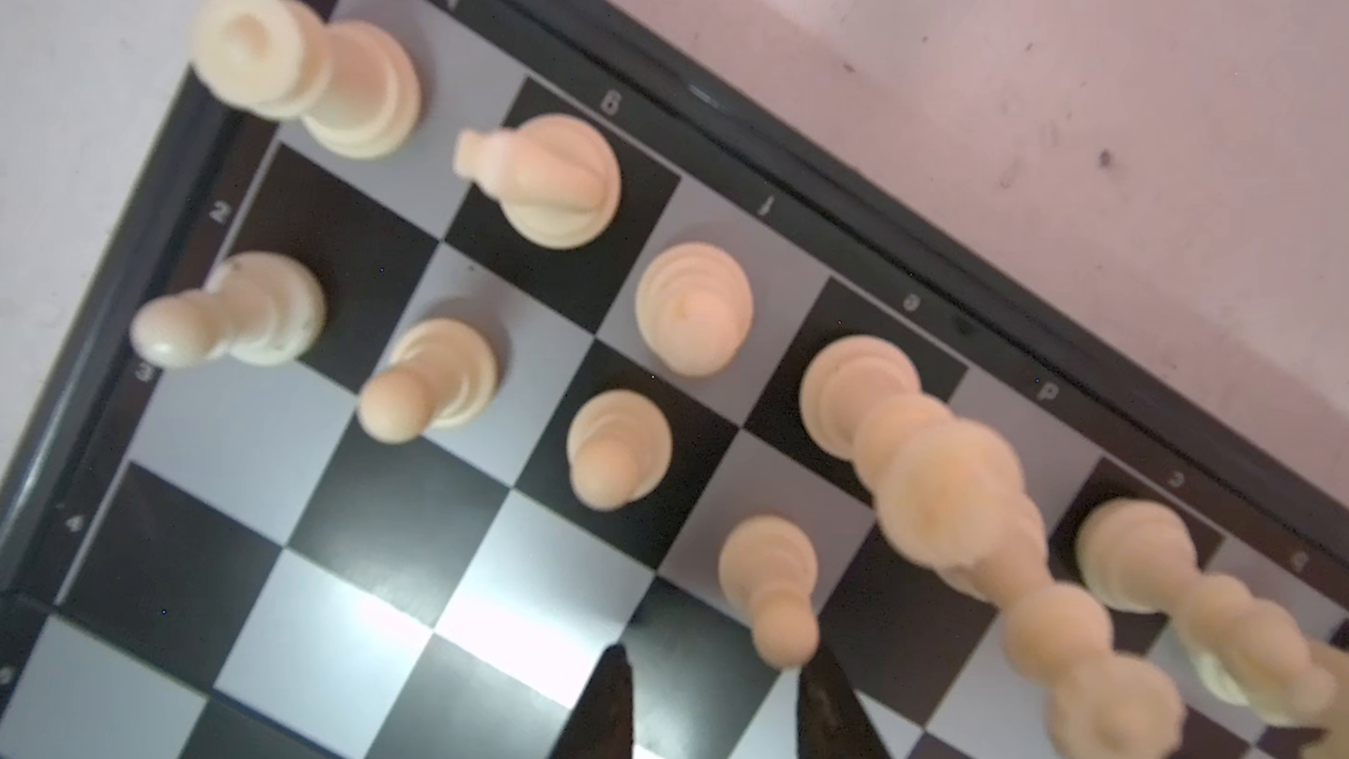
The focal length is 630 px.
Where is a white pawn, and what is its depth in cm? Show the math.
Pixel: (766, 576)
Edge pixels: (767, 515), (769, 663)
Apparent size = √((769 - 767)² + (663 - 515)²) = 148 px
Real size ≈ 2.2 cm
Depth = focal length × real size / apparent size = 630 × 2.2 / 148 = 9.4 cm
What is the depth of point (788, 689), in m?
0.110
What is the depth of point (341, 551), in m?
0.105
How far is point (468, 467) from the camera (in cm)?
10.3
